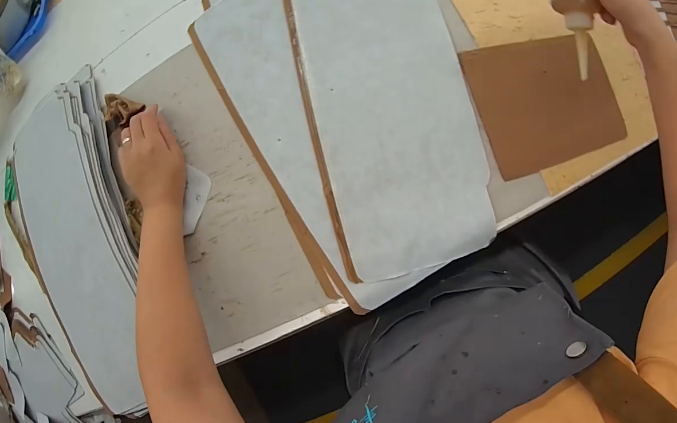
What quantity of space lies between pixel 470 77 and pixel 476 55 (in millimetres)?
30

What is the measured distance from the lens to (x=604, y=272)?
3.249ft

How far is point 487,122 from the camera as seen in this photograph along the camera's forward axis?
0.36 meters

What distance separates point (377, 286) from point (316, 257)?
0.242 feet

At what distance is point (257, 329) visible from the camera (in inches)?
15.58

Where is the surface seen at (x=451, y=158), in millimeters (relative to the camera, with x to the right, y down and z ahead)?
(123, -58, 369)

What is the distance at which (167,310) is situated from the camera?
0.960 feet

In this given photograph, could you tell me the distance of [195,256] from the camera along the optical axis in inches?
15.78

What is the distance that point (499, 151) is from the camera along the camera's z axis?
36.6 cm

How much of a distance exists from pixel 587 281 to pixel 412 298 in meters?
0.99

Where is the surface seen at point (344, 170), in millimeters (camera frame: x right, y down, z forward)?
(6, -44, 382)

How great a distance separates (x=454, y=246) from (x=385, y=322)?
0.14 meters

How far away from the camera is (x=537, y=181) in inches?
14.24

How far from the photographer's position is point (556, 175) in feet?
1.19

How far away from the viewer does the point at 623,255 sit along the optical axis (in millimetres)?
964

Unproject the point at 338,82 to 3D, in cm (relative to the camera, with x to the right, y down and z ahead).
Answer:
(-0.4, -14.3, 37.8)
